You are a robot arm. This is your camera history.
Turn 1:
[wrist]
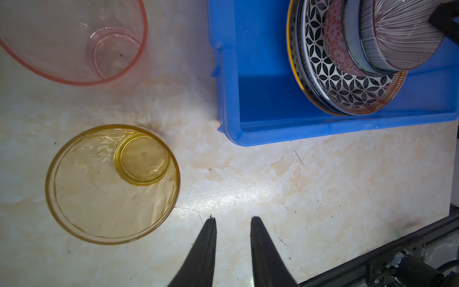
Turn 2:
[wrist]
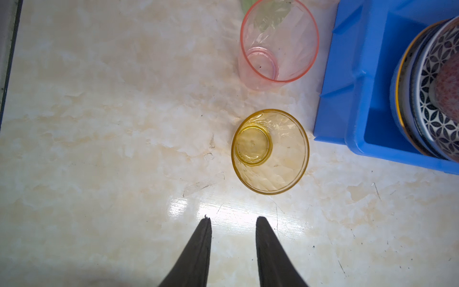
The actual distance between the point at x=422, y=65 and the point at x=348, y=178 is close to seventeen centimetres.
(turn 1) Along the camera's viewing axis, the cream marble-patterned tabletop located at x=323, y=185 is thirty centimetres out.
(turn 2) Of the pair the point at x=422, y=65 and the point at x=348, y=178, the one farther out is the point at x=348, y=178.
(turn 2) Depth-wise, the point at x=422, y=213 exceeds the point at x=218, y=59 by four centimetres.
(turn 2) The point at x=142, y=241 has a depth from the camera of twenty-five centimetres.
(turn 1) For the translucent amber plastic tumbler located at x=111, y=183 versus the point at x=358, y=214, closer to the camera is the translucent amber plastic tumbler located at x=111, y=183.
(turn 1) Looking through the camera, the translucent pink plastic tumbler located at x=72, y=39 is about seventeen centimetres away.
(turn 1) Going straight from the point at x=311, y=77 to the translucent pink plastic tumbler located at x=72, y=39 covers twenty-seven centimetres.
